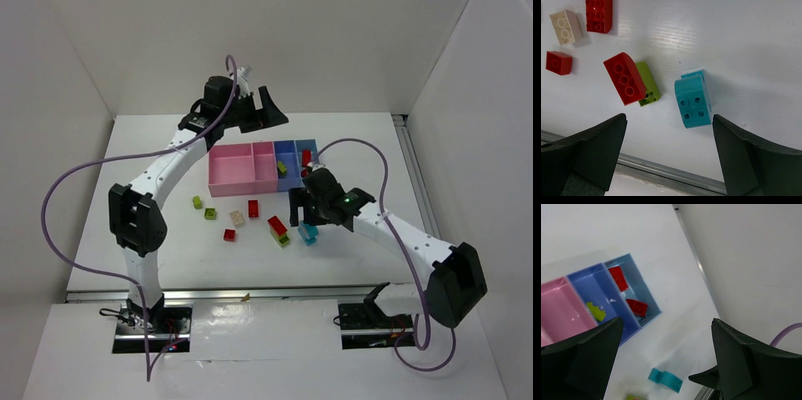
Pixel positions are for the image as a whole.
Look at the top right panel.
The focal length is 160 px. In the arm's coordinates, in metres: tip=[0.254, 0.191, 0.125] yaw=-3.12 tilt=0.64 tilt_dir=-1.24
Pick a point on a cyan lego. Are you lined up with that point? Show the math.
Cyan lego: pixel (692, 101)
Going straight down, the gripper lands at: (676, 106)
Gap right in the picture ≈ 0.017 m
Gap up in the picture ≈ 0.006 m
Picture right, in the arm's axes = (cos(yaw), sin(yaw)) = (cos(-3.12), sin(-3.12)) = (-1.000, -0.022)
Picture up, in the arm's axes = (-sin(yaw), cos(yaw)) = (0.022, -1.000)
Move = gap right · picture right + gap up · picture up = 0.017 · (-1.000, -0.022) + 0.006 · (0.022, -1.000) = (-0.017, -0.006) m
Target = tip + move = (0.254, 0.191) + (-0.017, -0.006) = (0.237, 0.185) m
Distance to move = √((-0.017)² + (-0.006)²) = 0.018 m
Lined up (within 0.02 m)? 0.018 < 0.02, so yes
